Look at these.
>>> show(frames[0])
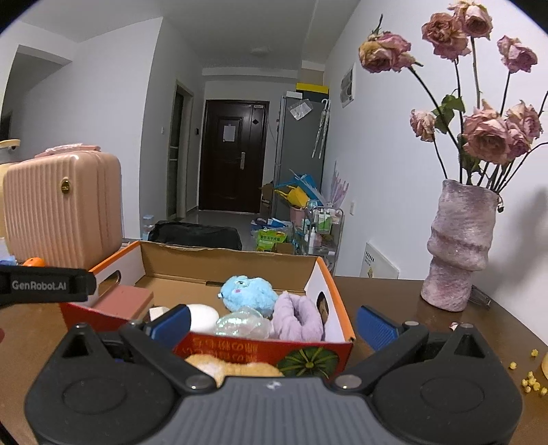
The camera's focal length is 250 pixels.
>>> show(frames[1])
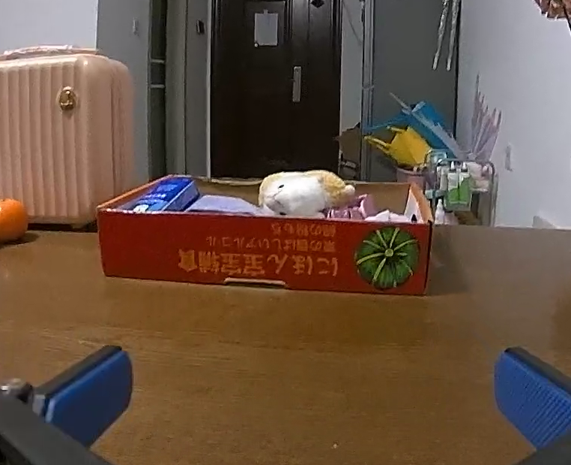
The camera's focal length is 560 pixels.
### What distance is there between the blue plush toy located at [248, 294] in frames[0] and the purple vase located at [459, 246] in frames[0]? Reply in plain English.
From the blue plush toy located at [248, 294] in frames[0] to the purple vase located at [459, 246] in frames[0] it is 14.3 inches.

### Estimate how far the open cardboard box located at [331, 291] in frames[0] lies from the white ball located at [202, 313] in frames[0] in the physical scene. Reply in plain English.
The straight-line distance between the white ball located at [202, 313] in frames[0] and the open cardboard box located at [331, 291] in frames[0] is 6.4 inches.

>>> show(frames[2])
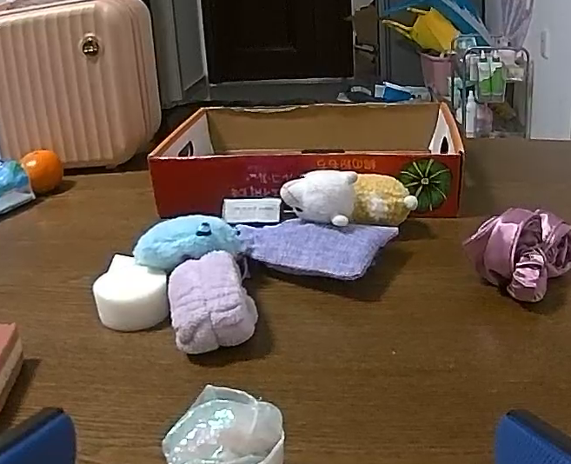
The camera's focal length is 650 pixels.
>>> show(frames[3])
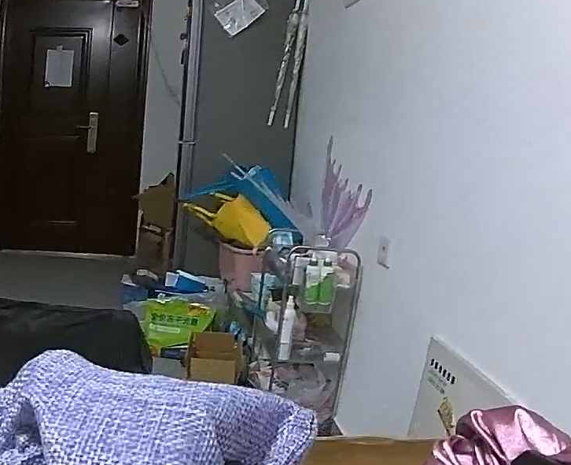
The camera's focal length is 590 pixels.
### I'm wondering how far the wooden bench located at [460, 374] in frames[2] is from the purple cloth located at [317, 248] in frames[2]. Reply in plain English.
The 3D distance between the purple cloth located at [317, 248] in frames[2] and the wooden bench located at [460, 374] in frames[2] comes to 6.8 inches.

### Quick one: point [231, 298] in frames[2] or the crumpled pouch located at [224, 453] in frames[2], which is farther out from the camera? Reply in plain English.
Of the crumpled pouch located at [224, 453] in frames[2] and point [231, 298] in frames[2], the camera is farther from point [231, 298] in frames[2].

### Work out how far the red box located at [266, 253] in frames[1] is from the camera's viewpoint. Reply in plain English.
The red box located at [266, 253] in frames[1] appears at a camera distance of 20.5 inches.

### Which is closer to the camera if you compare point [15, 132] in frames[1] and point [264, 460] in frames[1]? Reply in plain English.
Point [15, 132] in frames[1] and point [264, 460] in frames[1] differ in depth, and the closer of them is point [264, 460] in frames[1].

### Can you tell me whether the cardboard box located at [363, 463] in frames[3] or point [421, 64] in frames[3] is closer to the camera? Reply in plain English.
Checking the cardboard box located at [363, 463] in frames[3] against point [421, 64] in frames[3], the one with less depth is the cardboard box located at [363, 463] in frames[3].

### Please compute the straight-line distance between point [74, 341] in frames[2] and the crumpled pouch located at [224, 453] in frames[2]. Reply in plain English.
In the real scene, point [74, 341] in frames[2] and the crumpled pouch located at [224, 453] in frames[2] are separated by 9.1 inches, point to point.

